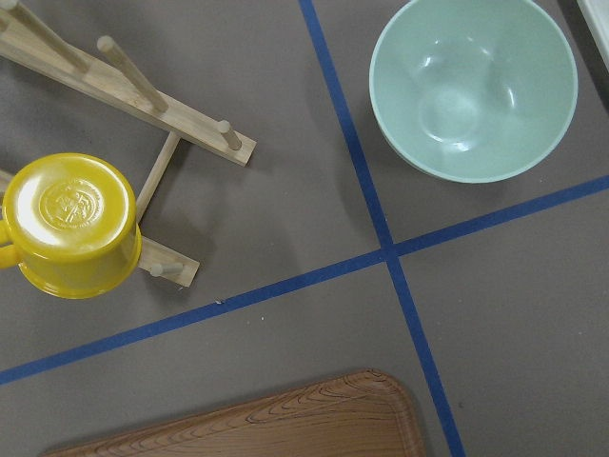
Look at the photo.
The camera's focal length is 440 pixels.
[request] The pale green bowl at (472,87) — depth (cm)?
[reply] about 32.7 centimeters
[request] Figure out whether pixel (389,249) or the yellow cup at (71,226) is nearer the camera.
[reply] the yellow cup at (71,226)
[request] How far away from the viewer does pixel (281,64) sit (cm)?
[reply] about 34.8 centimeters
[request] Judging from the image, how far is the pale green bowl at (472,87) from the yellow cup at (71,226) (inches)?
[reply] about 11.2 inches
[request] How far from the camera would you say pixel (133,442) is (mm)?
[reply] about 322 millimeters
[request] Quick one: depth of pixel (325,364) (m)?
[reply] about 0.333 meters
